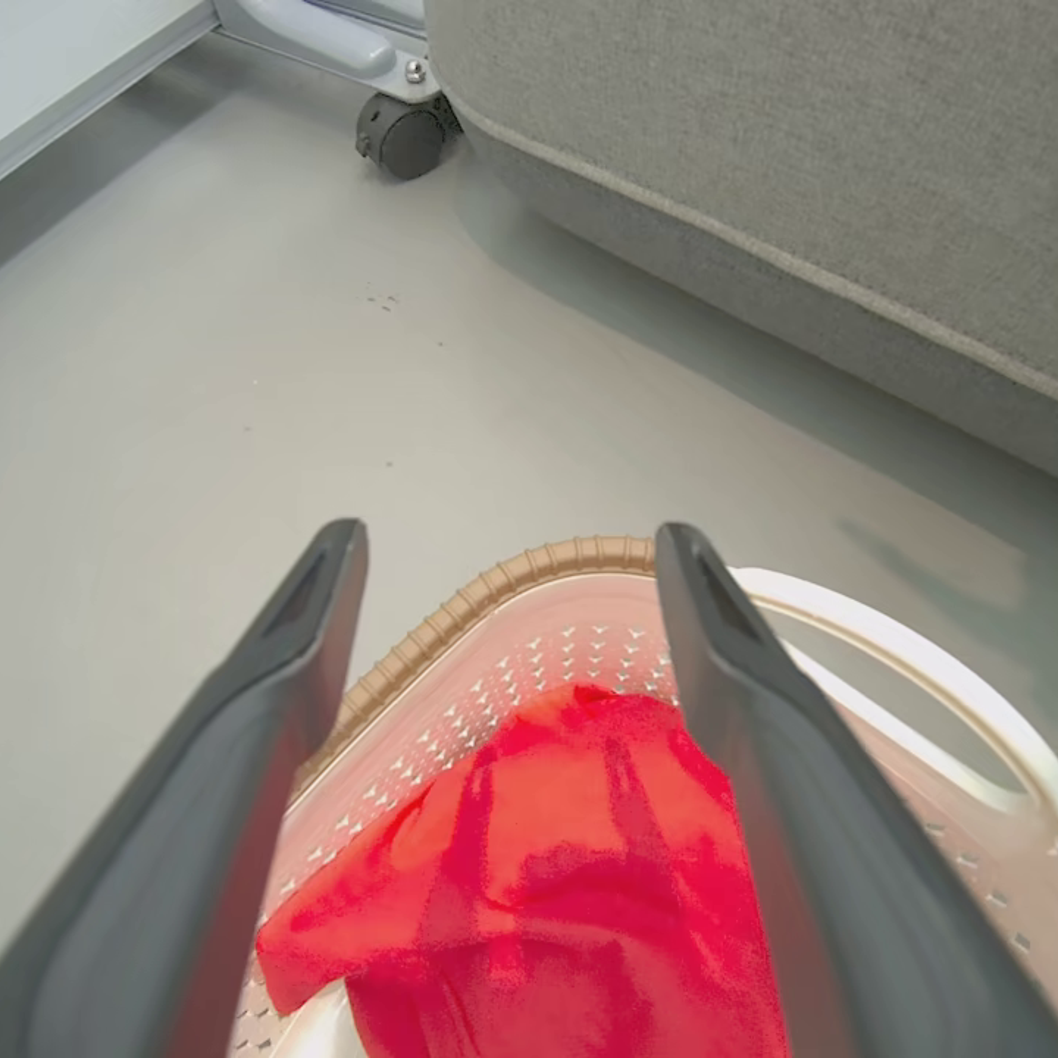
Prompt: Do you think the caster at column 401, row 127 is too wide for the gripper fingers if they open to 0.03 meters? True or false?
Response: True.

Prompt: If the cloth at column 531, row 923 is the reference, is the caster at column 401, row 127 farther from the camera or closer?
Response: Farther.

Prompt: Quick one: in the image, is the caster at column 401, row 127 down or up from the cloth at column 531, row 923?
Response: Up.

